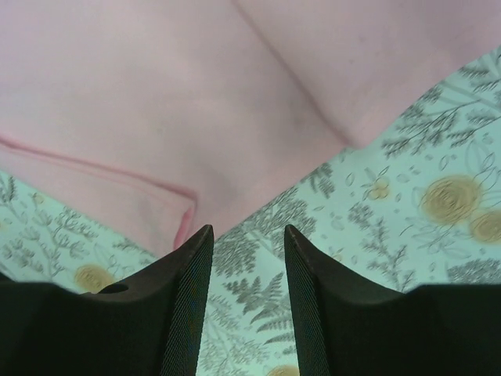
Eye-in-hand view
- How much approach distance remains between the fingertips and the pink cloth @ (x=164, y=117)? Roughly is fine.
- Roughly 9 centimeters ahead of the tips.
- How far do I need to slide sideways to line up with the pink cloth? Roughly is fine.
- That's 6 centimeters left.
